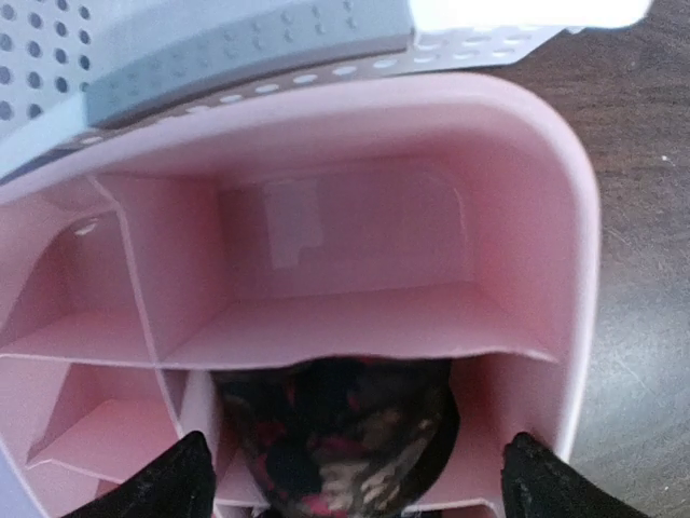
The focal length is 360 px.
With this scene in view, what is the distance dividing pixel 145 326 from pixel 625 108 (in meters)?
0.217

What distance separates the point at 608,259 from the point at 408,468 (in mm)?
133

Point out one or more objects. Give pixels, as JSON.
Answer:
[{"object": "dark patterned rolled tie", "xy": [340, 432]}]

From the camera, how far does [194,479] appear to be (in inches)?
3.22

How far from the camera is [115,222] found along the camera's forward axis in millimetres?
158

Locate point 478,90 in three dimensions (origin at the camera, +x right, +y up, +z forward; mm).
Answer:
(23, 34, 60)

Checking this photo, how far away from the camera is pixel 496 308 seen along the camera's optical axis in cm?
11.6

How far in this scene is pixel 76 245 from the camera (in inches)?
6.41

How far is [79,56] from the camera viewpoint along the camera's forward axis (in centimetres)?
11.5

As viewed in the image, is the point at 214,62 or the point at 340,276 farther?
the point at 340,276

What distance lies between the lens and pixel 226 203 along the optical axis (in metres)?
0.151

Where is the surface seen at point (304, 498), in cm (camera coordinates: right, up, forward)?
(-1.5, -7.0, 9.6)

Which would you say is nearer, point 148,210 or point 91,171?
point 91,171

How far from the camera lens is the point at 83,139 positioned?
7.1cm

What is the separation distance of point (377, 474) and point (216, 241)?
11.1 cm

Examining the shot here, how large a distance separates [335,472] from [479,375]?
7.9 cm

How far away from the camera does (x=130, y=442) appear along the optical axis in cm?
14.3

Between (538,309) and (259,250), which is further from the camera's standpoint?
(259,250)
